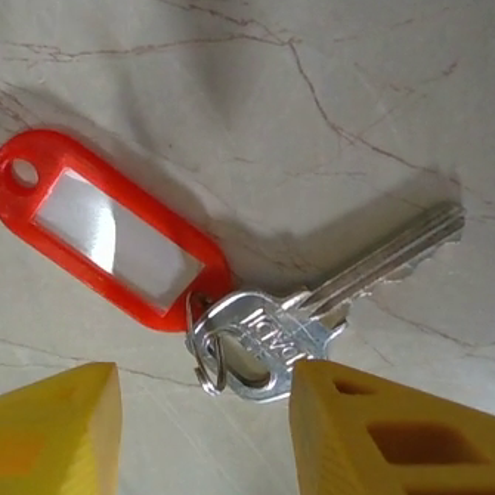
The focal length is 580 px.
Operator: Placing cropped thumbnails of the red plastic tag near (x=61, y=198) and the key near (x=281, y=331) side by side in their original left-to-right order, which would be at the left end, the key near (x=281, y=331) or the red plastic tag near (x=61, y=198)?
Robot: the red plastic tag
Operator: If you cut the photo vertically between the red plastic tag near (x=61, y=198) and the key near (x=281, y=331), would the key near (x=281, y=331) be on the left-hand piece?
Robot: no
Operator: If rows were numbered upward starting from the bottom edge, which of the key near (x=281, y=331) or the red plastic tag near (x=61, y=198) would be in a higher-numbered row?
Robot: the red plastic tag
